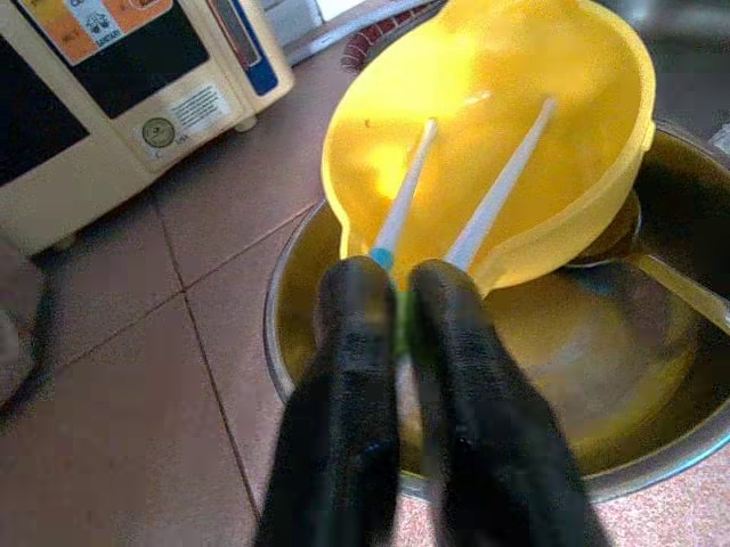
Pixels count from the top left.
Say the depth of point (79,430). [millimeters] 213 millimeters, roughly.
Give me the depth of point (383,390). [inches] It's about 2.6 inches away.
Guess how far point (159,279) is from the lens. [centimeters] It's 26.9 centimeters away.
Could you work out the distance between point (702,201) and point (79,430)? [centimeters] About 27.1 centimeters apart.
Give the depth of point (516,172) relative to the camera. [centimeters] Depth: 15.9 centimeters.
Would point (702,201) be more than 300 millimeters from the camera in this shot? no
